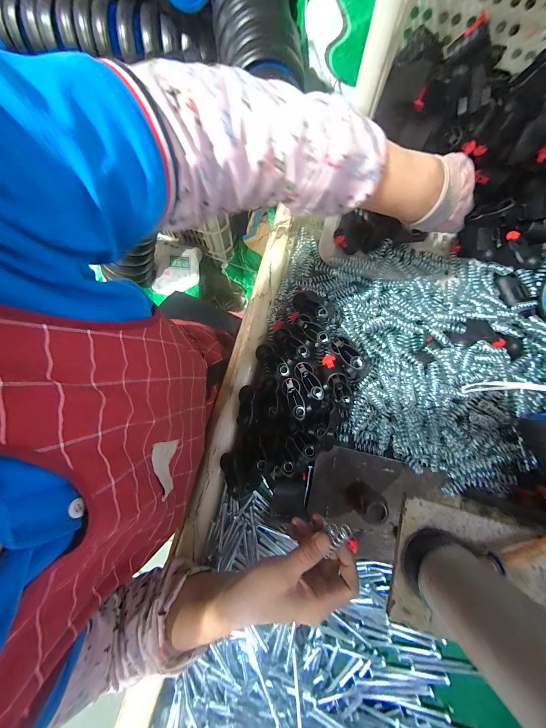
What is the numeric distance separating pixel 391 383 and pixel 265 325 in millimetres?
217

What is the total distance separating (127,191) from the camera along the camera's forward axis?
16.2 cm

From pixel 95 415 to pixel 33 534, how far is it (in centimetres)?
7.6

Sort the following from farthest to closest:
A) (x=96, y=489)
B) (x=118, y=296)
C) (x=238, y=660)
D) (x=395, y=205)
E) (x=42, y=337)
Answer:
1. (x=238, y=660)
2. (x=395, y=205)
3. (x=118, y=296)
4. (x=96, y=489)
5. (x=42, y=337)

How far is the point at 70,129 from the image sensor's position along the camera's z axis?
0.453 ft

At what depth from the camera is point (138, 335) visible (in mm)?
250

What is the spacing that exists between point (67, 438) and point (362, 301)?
17.10 inches

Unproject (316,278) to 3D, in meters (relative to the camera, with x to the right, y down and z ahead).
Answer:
(0.079, -0.154, 0.469)

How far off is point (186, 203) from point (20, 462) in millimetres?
206

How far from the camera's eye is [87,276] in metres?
0.183

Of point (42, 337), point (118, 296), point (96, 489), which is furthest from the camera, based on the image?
point (118, 296)

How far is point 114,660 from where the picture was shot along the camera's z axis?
0.926 ft

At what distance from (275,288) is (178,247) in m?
0.495

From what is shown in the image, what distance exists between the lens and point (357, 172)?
23.3 centimetres

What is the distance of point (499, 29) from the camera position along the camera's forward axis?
14.48 inches

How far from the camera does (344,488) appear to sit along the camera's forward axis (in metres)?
0.389

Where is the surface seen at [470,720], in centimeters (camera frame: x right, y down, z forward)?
(26.4, 47.4, 34.5)

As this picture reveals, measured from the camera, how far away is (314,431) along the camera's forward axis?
37.2cm

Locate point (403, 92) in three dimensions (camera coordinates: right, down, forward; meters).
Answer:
(0.189, -0.393, 0.375)

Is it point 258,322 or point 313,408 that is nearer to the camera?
point 313,408

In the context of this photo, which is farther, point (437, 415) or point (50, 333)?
point (437, 415)

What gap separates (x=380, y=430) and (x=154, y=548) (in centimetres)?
34.3
